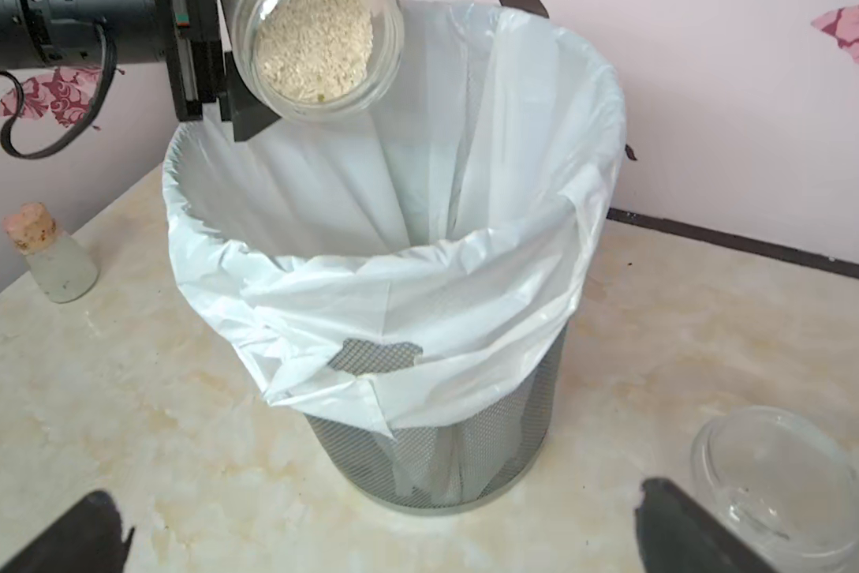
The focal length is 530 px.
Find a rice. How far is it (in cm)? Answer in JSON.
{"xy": [313, 45], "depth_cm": 25.1}
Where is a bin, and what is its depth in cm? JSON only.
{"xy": [461, 457], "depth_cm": 35.2}
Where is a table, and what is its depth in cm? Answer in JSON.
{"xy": [50, 417], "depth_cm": 54.4}
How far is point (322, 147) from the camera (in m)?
0.421
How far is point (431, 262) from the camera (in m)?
0.213
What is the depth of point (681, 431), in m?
0.428
